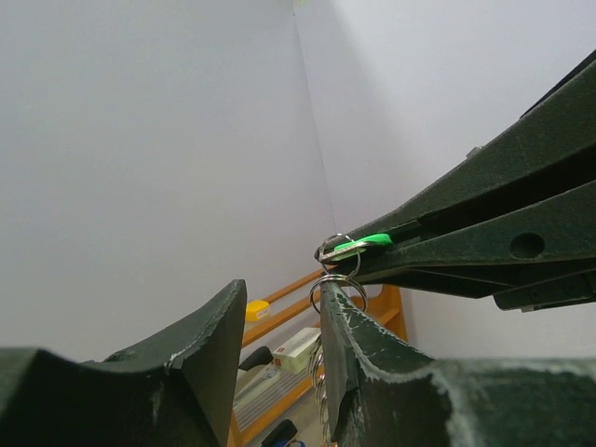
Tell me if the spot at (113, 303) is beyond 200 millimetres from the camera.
Yes
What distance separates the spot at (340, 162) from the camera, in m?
0.932 metres
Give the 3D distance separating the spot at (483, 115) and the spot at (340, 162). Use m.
0.353 metres
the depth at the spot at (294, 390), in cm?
59.8 centimetres
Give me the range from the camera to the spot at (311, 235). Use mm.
921 millimetres
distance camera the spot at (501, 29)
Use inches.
25.2 inches
